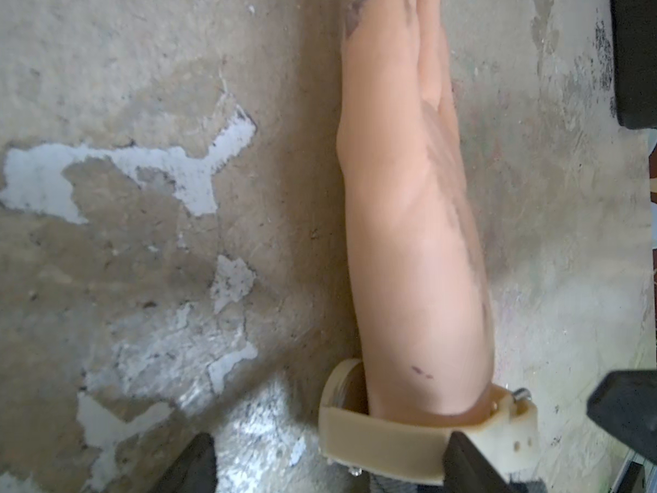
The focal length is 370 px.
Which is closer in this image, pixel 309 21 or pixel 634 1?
pixel 309 21

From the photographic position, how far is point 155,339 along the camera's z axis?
96 mm

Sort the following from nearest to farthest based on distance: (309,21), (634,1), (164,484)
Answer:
1. (164,484)
2. (309,21)
3. (634,1)

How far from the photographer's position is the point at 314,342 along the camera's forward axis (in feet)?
0.42

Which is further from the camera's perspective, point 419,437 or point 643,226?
point 643,226

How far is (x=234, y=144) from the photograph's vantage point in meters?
0.11

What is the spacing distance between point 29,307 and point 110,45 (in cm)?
6.0

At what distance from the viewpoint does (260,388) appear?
115mm

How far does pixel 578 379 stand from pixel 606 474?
12.6cm

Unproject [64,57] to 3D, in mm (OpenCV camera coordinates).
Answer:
(-60, -40, 84)

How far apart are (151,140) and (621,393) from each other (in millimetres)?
139

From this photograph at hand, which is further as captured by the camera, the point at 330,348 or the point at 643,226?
the point at 643,226

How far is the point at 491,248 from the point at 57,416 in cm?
19.7

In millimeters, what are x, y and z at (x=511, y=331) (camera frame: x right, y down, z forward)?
(110, 48, 219)

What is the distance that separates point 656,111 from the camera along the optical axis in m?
0.33

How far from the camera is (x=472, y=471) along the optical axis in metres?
0.08

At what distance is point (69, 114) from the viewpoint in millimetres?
85

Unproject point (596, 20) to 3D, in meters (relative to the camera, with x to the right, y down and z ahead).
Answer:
(0.235, -0.185, 0.317)

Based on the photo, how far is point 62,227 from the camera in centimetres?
8.4

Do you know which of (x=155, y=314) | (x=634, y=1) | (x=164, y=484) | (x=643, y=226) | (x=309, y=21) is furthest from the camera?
(x=643, y=226)

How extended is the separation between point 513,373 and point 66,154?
0.779 ft

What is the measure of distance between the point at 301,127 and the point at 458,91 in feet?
0.33

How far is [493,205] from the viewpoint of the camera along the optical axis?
0.671ft
